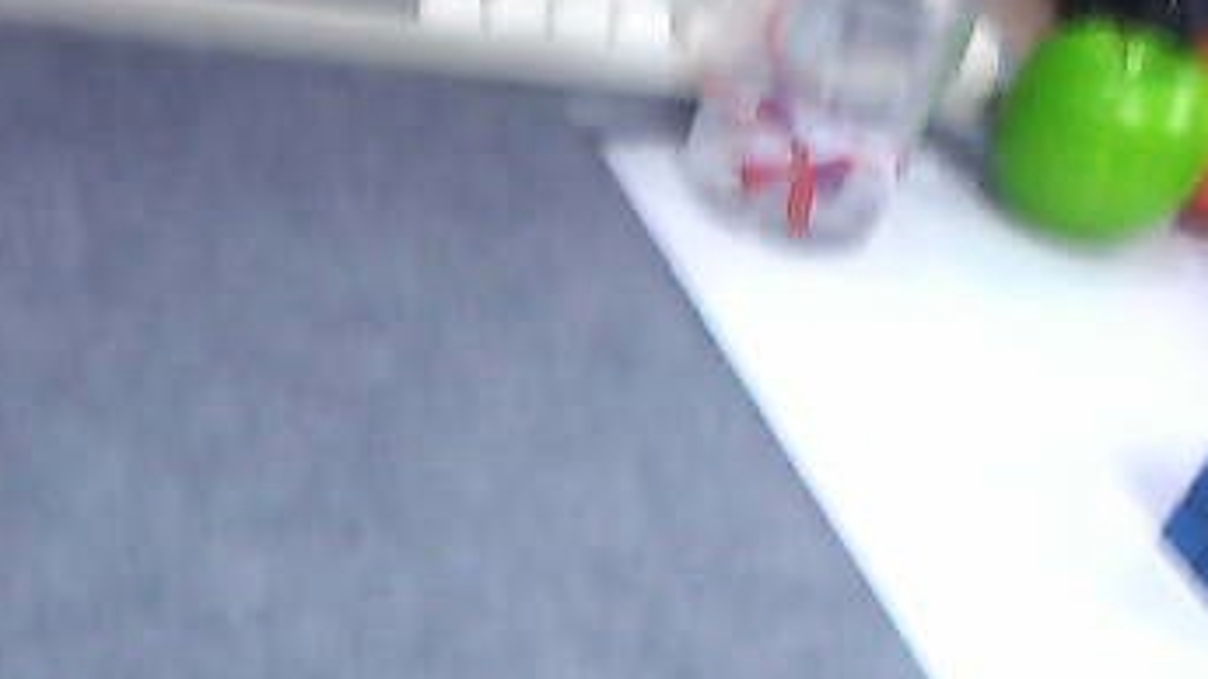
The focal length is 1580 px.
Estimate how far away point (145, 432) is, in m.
0.352
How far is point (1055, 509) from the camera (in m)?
0.468
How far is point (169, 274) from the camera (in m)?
0.400
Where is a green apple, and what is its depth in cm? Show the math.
Location: (1108, 134)
Edges: (1058, 228), (1155, 34)
Apparent span = sqrt((1155 - 1058)**2 + (228 - 34)**2) = 217 px
Physical span ~ 7.8 cm
Distance from the camera = focal length * physical span / apparent span = 1580 * 7.8 / 217 = 56.8 cm
